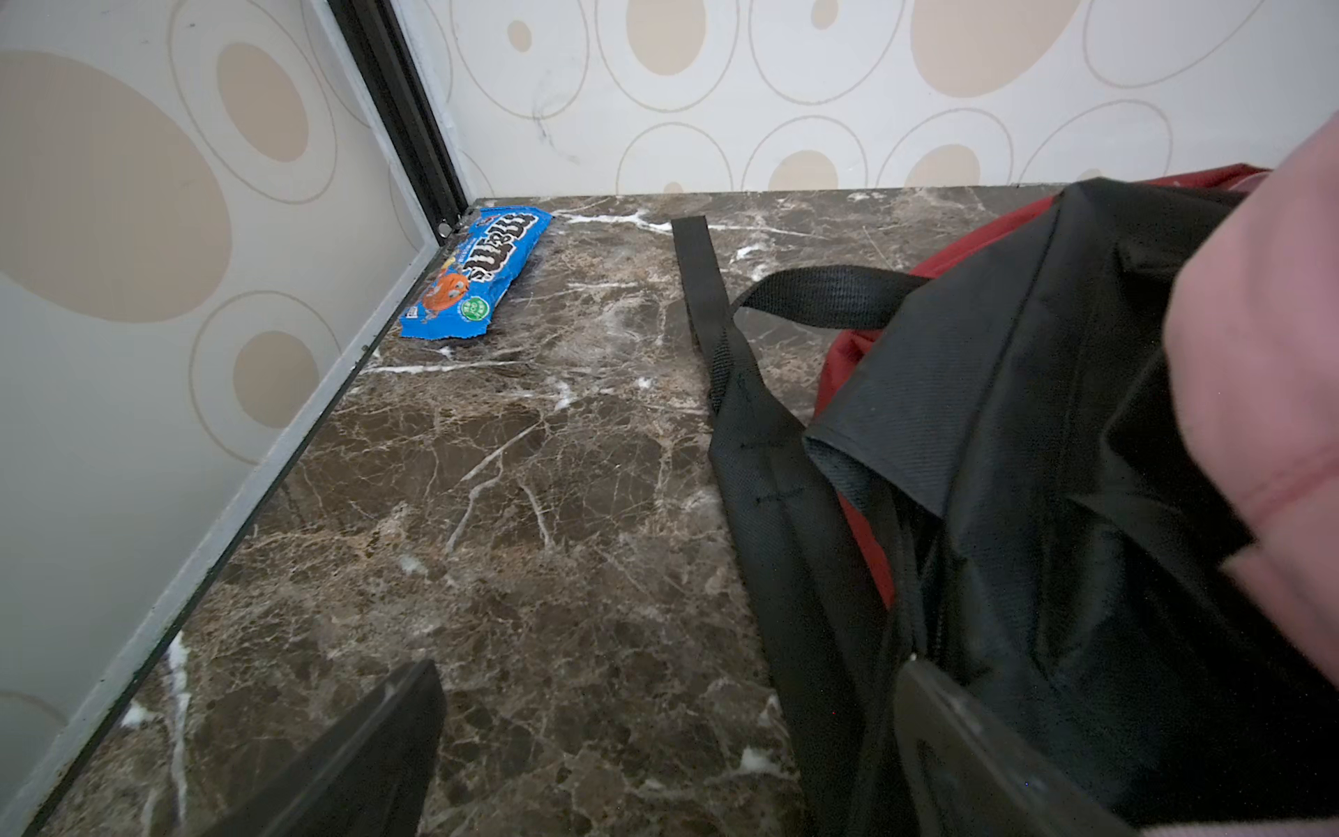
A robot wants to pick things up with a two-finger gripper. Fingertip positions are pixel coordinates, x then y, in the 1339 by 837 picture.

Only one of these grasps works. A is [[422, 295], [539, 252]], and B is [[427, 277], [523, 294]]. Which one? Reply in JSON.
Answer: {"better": "B", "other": "too_narrow"}

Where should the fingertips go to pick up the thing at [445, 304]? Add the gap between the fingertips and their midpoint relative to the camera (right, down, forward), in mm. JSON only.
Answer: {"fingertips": [[430, 268], [536, 279]], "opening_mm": 84, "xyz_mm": [-128, -93, 325]}

